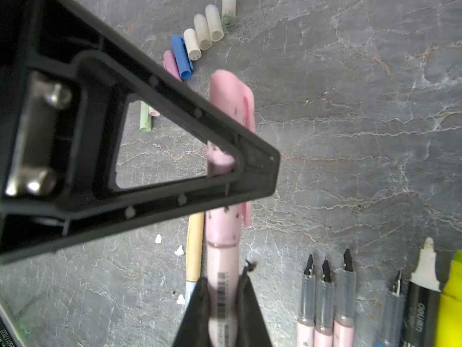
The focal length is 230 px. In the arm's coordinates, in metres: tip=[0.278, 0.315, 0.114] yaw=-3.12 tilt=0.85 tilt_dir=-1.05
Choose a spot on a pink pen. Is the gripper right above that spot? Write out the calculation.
Pink pen: at (222, 261)
Where the gripper would land: (282, 259)
Gap right in the image ≈ 0.009 m (measured in the arm's xy plane; from this camera angle, the point appears left of the landing spot)
Gap up in the image ≈ 0.014 m
Image right, in the arm's axes = (cos(yaw), sin(yaw)) = (cos(-3.12), sin(-3.12)) = (-1.000, -0.022)
Image up, in the arm's axes = (-sin(yaw), cos(yaw)) = (0.022, -1.000)
Move = gap right · image right + gap up · image up = 0.009 · (-1.000, -0.022) + 0.014 · (0.022, -1.000) = (-0.009, -0.014) m
New position = tip + move = (0.278, 0.315) + (-0.009, -0.014) = (0.269, 0.301) m
Distance to move = √((-0.009)² + (-0.014)²) = 0.017 m
Lined up (within 0.02 m)? 0.017 < 0.02, so yes
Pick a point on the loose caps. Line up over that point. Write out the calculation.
Loose caps: at (202, 36)
Where the gripper would land: (282, 259)
Gap right in the image ≈ -0.069 m
Gap up in the image ≈ 0.214 m
Image right, in the arm's axes = (cos(yaw), sin(yaw)) = (cos(-3.12), sin(-3.12)) = (-1.000, -0.022)
Image up, in the arm's axes = (-sin(yaw), cos(yaw)) = (0.022, -1.000)
Move = gap right · image right + gap up · image up = -0.069 · (-1.000, -0.022) + 0.214 · (0.022, -1.000) = (0.074, -0.212) m
New position = tip + move = (0.278, 0.315) + (0.074, -0.212) = (0.352, 0.103) m
Distance to move = √(0.074² + (-0.212)²) = 0.225 m
Lined up to begin with (within 0.02 m)? 0.225 ≥ 0.02, so no
